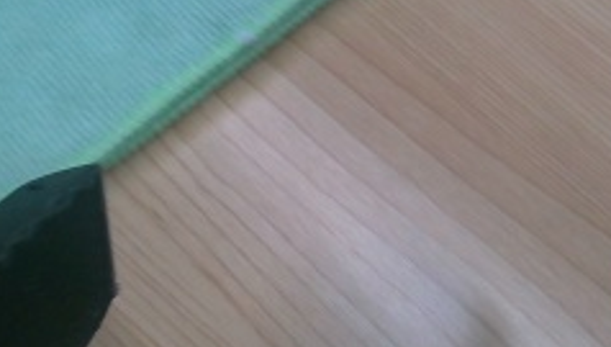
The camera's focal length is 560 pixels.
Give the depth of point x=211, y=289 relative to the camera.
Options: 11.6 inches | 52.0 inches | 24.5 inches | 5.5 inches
5.5 inches
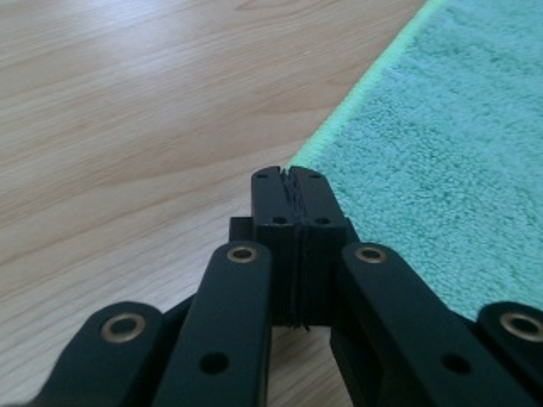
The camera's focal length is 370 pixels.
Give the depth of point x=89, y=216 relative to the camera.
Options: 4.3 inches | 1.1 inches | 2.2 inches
4.3 inches
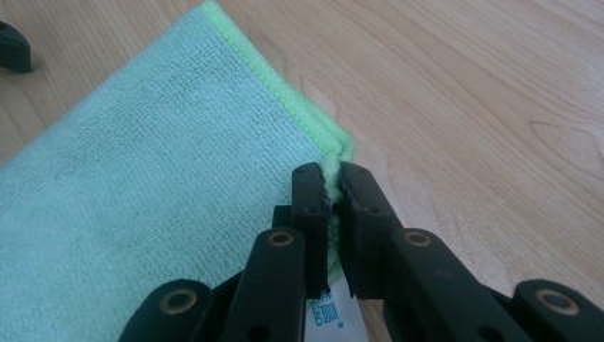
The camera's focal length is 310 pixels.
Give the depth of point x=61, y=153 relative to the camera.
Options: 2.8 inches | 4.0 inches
4.0 inches
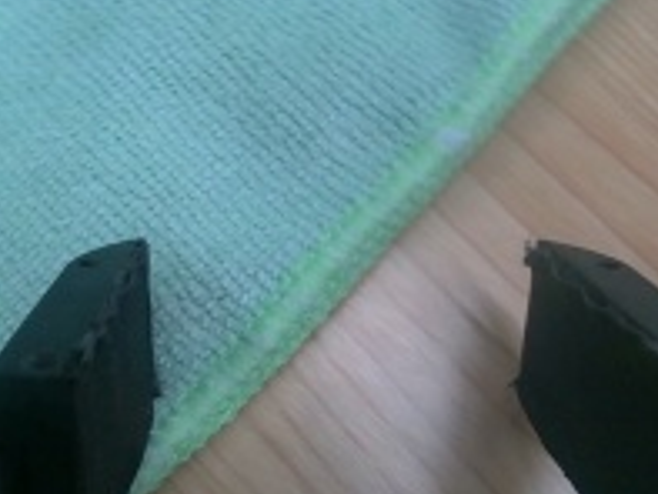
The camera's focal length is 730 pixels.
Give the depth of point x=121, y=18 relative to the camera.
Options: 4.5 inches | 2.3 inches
4.5 inches
